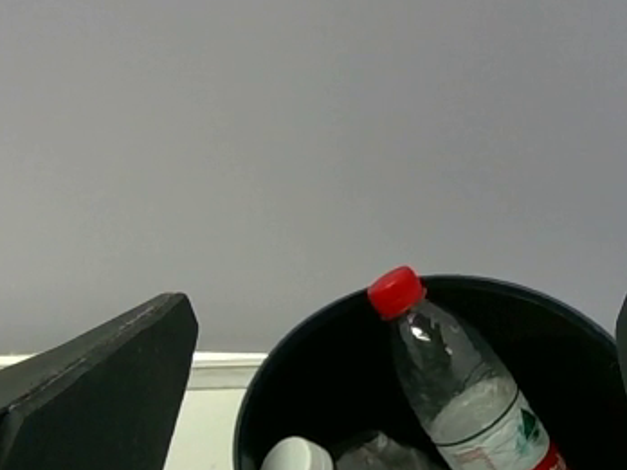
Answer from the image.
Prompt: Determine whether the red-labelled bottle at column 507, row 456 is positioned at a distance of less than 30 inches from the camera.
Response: yes

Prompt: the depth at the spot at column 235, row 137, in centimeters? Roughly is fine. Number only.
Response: 62

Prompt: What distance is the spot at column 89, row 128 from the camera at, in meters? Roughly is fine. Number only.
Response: 0.63

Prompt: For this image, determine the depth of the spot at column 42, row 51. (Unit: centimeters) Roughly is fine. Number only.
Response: 59

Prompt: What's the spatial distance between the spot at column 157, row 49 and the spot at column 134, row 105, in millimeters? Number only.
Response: 57

